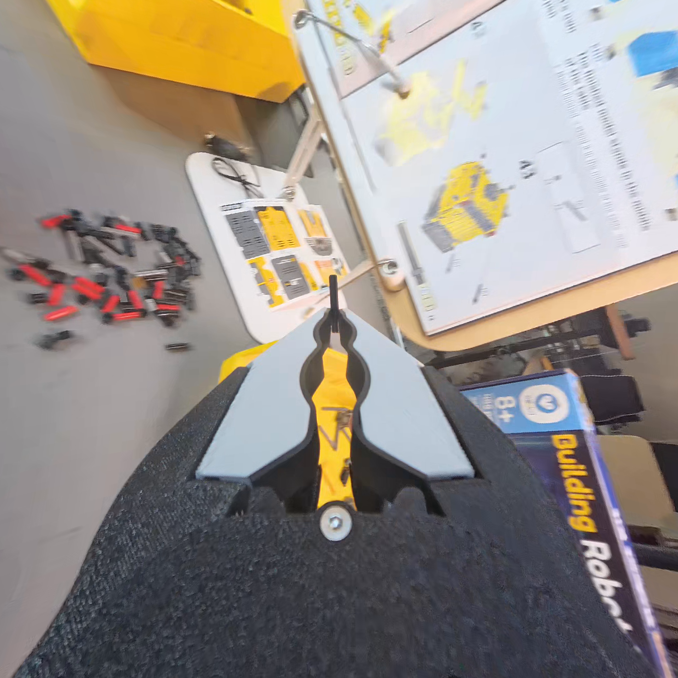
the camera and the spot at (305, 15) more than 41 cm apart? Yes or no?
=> no
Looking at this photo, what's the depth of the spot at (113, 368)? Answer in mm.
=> The camera is 208 mm from the spot at (113, 368).
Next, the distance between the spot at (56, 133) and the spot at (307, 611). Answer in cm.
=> ~34 cm
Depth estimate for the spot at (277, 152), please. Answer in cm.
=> Looks like 41 cm.
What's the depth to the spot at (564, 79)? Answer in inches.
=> About 7 in from the camera.
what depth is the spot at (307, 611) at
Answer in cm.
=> 4 cm or so.
